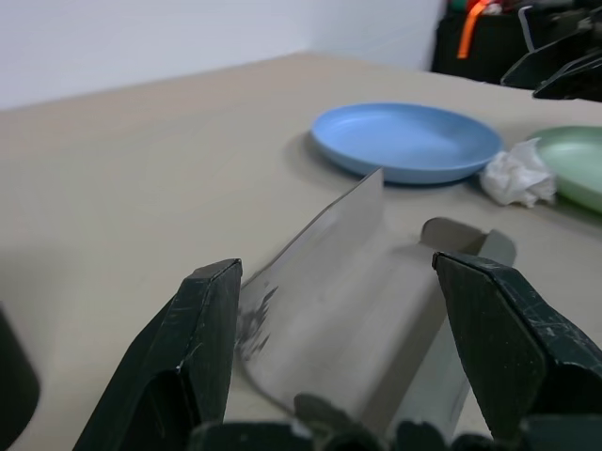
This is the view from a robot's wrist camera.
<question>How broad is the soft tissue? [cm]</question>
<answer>5.5</answer>
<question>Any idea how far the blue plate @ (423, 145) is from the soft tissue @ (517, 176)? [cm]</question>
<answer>12.2</answer>
